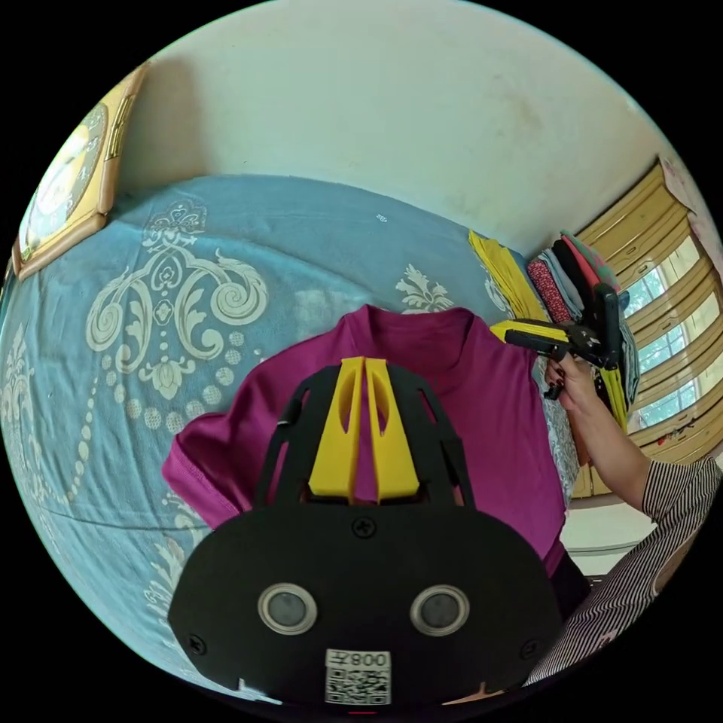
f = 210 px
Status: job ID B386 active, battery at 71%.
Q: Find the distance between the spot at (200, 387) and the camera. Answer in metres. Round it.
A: about 0.21 meters
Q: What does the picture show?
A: A fisheye view of a black and yellow gripper over a purple garment on a blue patterned bed cover, with a person holding a second gripper, a pile of clothes and a clock nearby.
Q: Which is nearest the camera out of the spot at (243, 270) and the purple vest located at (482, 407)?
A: the spot at (243, 270)
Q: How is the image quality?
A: The scene is well lit and fairly clear, with strong fisheye distortion and black corners.
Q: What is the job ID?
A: B386
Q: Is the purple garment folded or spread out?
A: Mostly spread out
